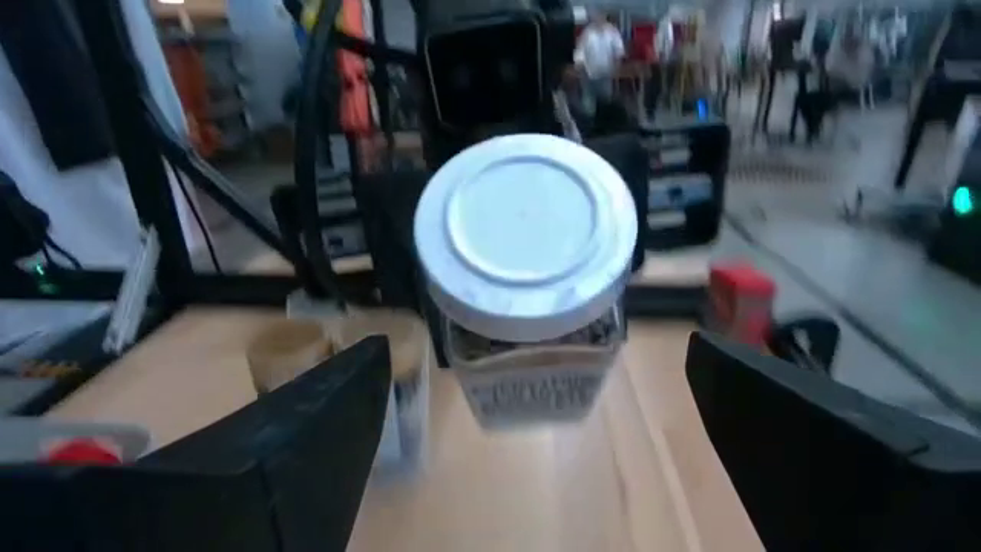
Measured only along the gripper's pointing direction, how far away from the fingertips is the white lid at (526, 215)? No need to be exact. 1 cm
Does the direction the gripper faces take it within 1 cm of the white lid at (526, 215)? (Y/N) N
